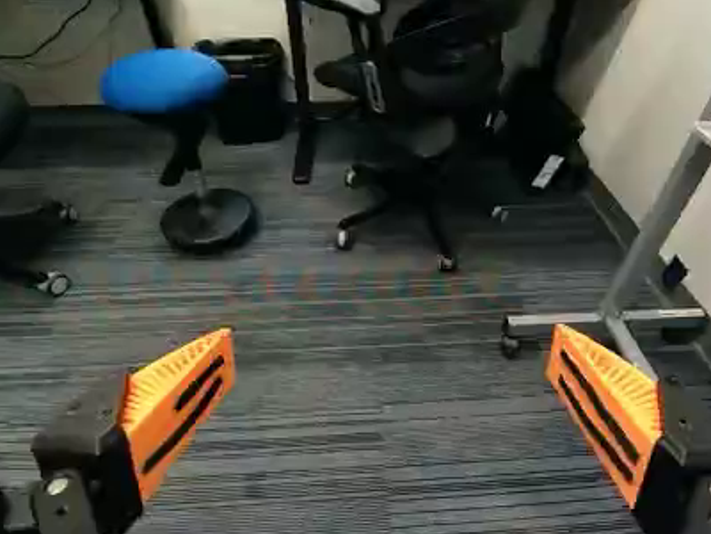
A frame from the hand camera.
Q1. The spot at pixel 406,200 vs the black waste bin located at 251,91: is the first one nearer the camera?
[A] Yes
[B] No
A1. [A] Yes

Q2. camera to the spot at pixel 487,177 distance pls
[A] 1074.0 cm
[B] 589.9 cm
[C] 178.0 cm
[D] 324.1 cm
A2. [C] 178.0 cm

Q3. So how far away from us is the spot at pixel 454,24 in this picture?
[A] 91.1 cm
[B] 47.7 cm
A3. [A] 91.1 cm

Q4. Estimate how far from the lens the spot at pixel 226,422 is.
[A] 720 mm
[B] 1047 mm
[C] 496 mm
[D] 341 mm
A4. [B] 1047 mm

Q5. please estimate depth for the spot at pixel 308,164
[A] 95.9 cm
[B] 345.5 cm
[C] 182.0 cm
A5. [C] 182.0 cm

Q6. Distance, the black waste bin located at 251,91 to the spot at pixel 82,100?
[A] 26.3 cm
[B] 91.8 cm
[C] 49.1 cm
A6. [B] 91.8 cm

